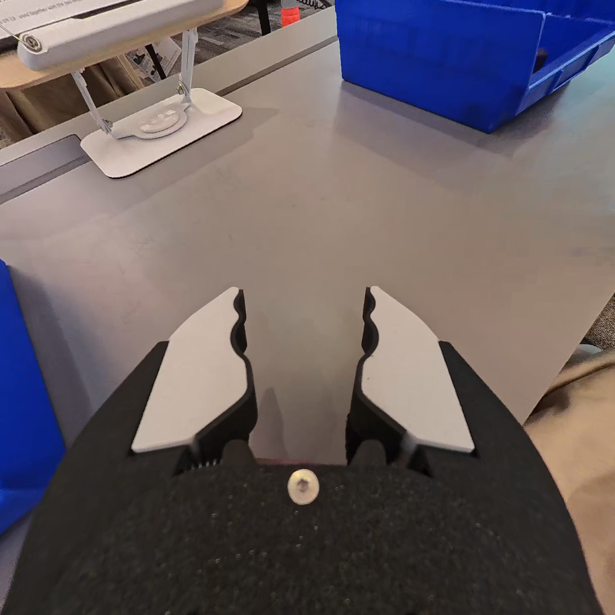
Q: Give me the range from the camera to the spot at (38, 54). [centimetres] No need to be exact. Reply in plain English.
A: Approximately 23 cm.
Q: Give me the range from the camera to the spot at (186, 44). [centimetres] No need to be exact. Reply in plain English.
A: Approximately 34 cm.
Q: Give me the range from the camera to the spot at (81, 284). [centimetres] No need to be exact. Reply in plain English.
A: Approximately 26 cm.
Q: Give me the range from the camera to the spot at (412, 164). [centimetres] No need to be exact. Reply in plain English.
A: Approximately 30 cm.
